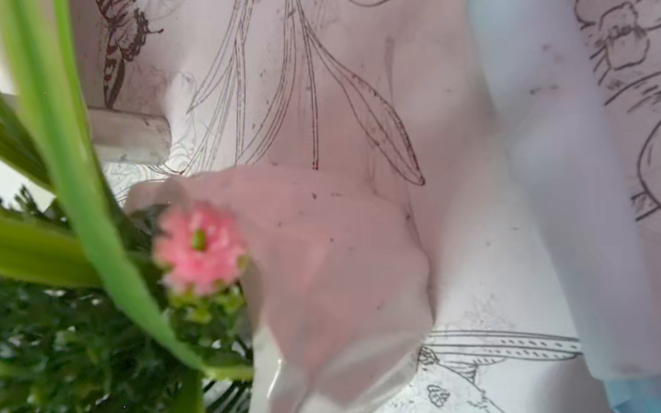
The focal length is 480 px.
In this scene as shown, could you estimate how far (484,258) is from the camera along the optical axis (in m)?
0.160

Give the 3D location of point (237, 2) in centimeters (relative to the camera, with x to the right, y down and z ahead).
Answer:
(-4.3, -8.7, 22.2)

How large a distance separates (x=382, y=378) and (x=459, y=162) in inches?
2.79

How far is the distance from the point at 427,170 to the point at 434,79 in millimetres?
29

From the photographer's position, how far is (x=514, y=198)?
15.5 cm

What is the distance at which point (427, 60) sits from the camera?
17.1 centimetres

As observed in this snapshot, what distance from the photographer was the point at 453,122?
16.6cm

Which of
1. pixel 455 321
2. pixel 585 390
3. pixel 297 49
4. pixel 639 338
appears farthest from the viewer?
pixel 297 49

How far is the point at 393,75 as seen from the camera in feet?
0.584

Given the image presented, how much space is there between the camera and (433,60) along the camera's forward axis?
0.169 m

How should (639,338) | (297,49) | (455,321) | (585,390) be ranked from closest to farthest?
(639,338) < (585,390) < (455,321) < (297,49)

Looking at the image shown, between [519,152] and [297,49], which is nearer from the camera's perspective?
[519,152]

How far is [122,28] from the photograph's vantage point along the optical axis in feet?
0.905

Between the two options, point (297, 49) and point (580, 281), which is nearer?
point (580, 281)

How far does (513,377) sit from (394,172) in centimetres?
7.5

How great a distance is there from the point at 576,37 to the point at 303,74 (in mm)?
104

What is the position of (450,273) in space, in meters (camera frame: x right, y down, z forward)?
(0.040, 0.022, 0.166)

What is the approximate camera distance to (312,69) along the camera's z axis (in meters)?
0.199

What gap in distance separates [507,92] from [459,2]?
0.048 meters

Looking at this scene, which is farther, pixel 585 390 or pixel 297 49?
pixel 297 49

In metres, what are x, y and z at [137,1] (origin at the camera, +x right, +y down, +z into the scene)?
(-0.110, -0.107, 0.267)

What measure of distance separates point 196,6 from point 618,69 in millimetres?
185

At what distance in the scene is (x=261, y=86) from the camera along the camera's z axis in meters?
0.215
